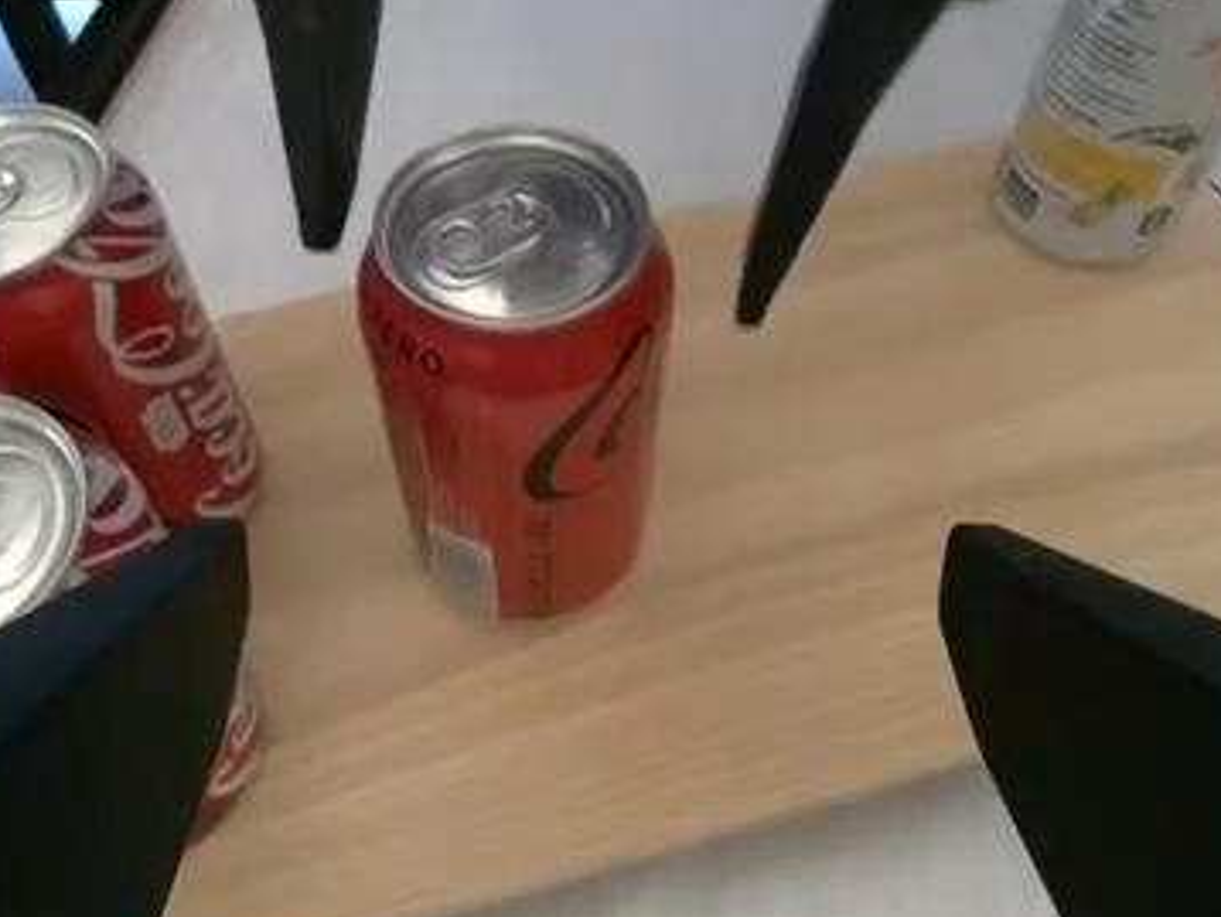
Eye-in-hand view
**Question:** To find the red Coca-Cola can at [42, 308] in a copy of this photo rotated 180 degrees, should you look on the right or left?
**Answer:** right

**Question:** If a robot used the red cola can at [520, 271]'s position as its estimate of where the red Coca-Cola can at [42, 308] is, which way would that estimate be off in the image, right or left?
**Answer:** right

